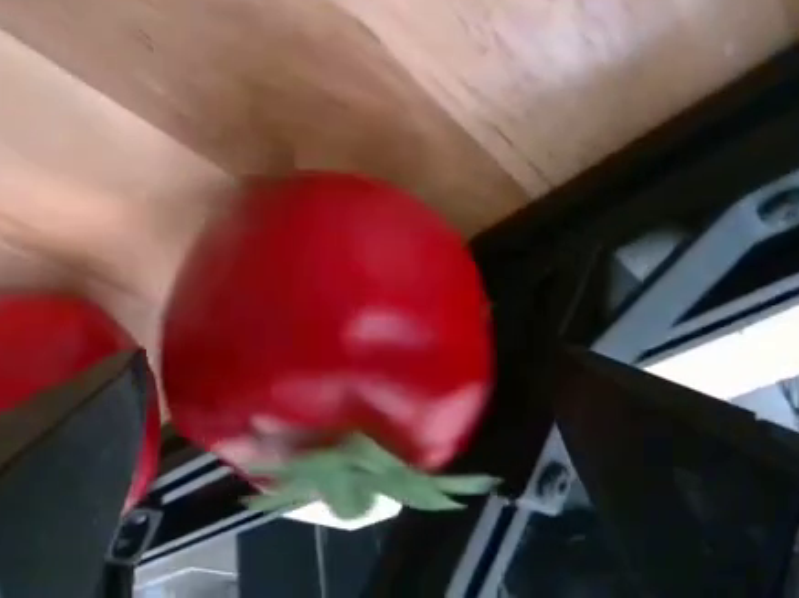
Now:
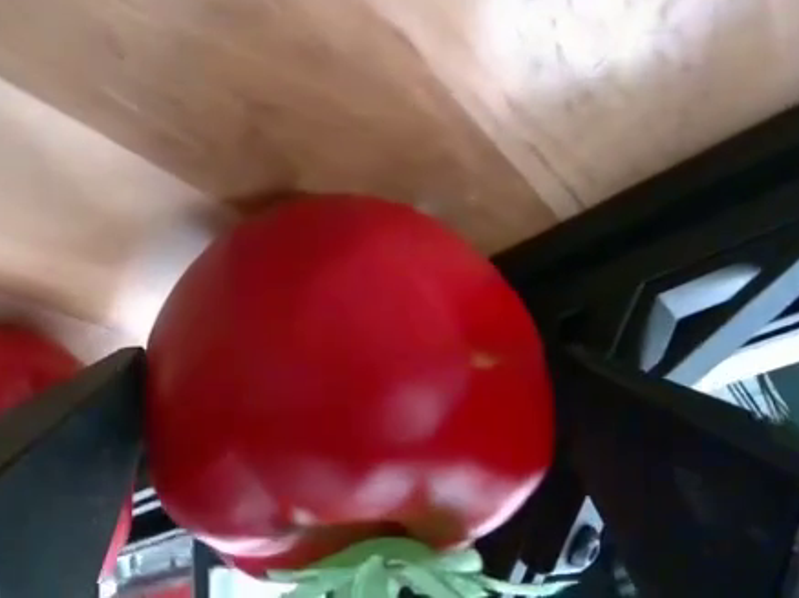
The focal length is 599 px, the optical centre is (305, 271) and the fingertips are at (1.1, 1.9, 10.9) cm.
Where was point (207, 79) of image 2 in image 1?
[216, 67]
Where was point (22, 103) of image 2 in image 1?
[70, 84]
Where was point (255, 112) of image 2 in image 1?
[255, 95]
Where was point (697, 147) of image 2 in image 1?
[643, 126]
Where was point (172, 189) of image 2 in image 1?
[191, 162]
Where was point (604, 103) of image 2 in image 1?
[548, 85]
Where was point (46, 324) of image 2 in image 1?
[90, 293]
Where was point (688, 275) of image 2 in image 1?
[638, 231]
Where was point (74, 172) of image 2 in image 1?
[110, 147]
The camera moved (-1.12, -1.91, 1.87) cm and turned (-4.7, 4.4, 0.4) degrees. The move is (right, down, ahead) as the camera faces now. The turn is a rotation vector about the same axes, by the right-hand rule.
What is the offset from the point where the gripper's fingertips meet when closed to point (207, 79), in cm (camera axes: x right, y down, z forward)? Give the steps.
In image 1: (216, 67)
Lens distortion: small
With the camera's turn undone = (216, 67) rotated by (4.7, -4.4, -0.4) degrees = (163, 8)
Shift in y = 8 - 79 = -71 px
Pixels from centre = 8 - 271 = -263 px
Depth = (focal length * move down - pixels from centre * move ahead) / shift = (599 * (-1.91) - (-263) * 1.87) / (-71) = (-1144.09 - (-491.81)) / (-71) = -652.28 / (-71) = 9.2 cm
Right of the camera = (x - centre x) * depth / focal length = (207 - 305) * 9.2 / 599 = -1.5 cm
Down from the camera = (y - centre y) * depth / focal length = (79 - 271) * 9.2 / 599 = -2.9 cm
From the fingertips = (right, down, depth) - fingertips = (-1.5, -2.9, 9.2) - (1.1, 1.9, 10.9) = (-2.6, -4.8, -1.7) cm
Would the fingertips close on that exact spot? no
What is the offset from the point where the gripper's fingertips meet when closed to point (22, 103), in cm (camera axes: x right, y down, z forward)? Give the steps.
In image 1: (70, 84)
Lens distortion: small
With the camera's turn undone = (70, 84) rotated by (4.7, -4.4, -0.4) degrees = (5, 23)
Shift in y = 23 - 103 = -80 px
Pixels from centre = 23 - 271 = -248 px
Depth = (focal length * move down - pixels from centre * move ahead) / shift = (599 * (-1.91) - (-248) * 1.87) / (-80) = (-1144.09 - (-463.76)) / (-80) = -680.33 / (-80) = 8.5 cm
Right of the camera = (x - centre x) * depth / focal length = (22 - 305) * 8.5 / 599 = -4.0 cm
Down from the camera = (y - centre y) * depth / focal length = (103 - 271) * 8.5 / 599 = -2.4 cm
From the fingertips = (right, down, depth) - fingertips = (-4.0, -2.4, 8.5) - (1.1, 1.9, 10.9) = (-5.1, -4.3, -2.4) cm
Would the fingertips close on that exact spot? no
